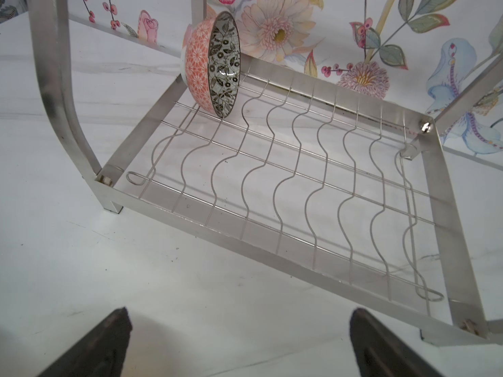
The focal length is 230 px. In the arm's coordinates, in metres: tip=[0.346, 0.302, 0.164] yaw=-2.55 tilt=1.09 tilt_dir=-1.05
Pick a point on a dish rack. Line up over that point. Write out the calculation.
Dish rack: at (310, 182)
Where the gripper would land: (220, 349)
Offset right in the image ≈ 0.116 m
Offset up in the image ≈ 0.185 m
Image right, in the arm's axes = (cos(yaw), sin(yaw)) = (cos(-2.55), sin(-2.55)) = (-0.830, -0.558)
Image up, in the arm's axes = (-sin(yaw), cos(yaw)) = (0.558, -0.830)
Move = offset right × image right + offset up × image up = 0.116 × (-0.830, -0.558) + 0.185 × (0.558, -0.830) = (0.007, -0.218) m
Goal = tip + move = (0.346, 0.302) + (0.007, -0.218) = (0.353, 0.084) m
Length of the move = √(0.007² + (-0.218)²) = 0.218 m
Lined up already (within 0.02 m)? 0.218 ≥ 0.02, so no
